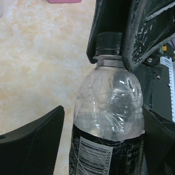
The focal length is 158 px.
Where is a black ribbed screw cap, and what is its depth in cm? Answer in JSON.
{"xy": [109, 40], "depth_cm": 11.1}
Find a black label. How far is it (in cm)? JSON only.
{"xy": [108, 155], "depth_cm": 9.6}
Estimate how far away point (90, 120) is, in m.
0.10
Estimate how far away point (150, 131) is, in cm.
11.3
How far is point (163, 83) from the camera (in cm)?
40.1
